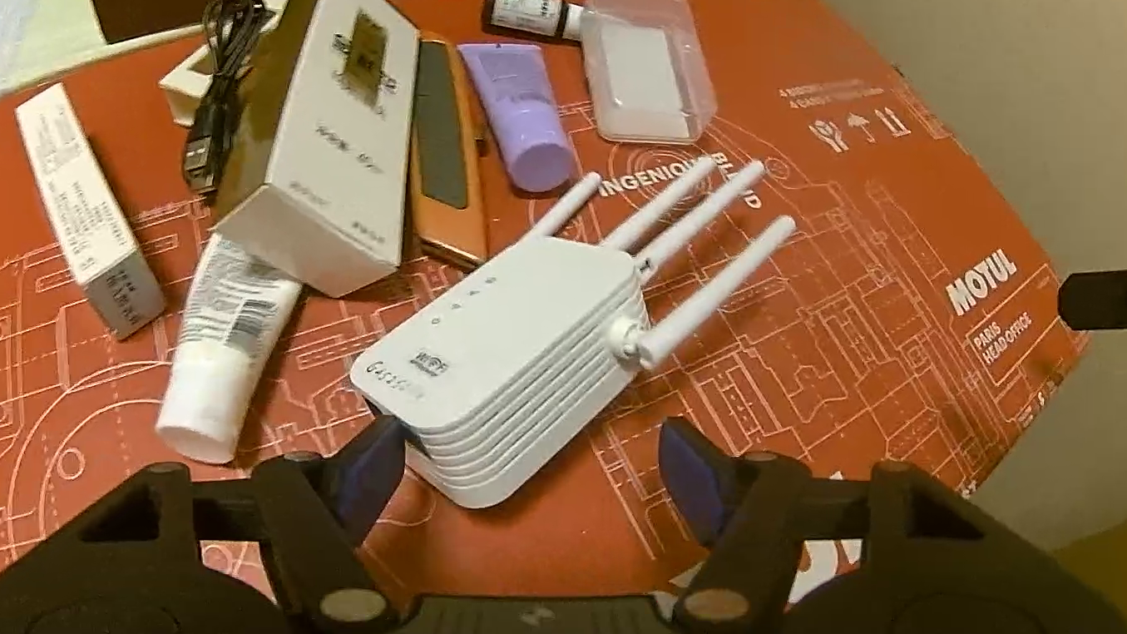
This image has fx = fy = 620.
Starting from the centre of the picture, which direction leads away from the white carton near (101, 250), right or left? Answer in JSON.
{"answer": "right"}
To put the white carton near (101, 250) at the image centre by sliding the object itself, should it move right or left? Answer in JSON.
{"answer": "right"}
Stretching a string straight from the camera to each, which of the lilac tube or the white WiFi repeater needs less string? Answer in JSON.
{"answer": "the white WiFi repeater"}
Does `assert z(the white WiFi repeater) >= z(the lilac tube)` pass, with z the distance along the camera's optical axis? Answer in JSON.
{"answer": "no"}
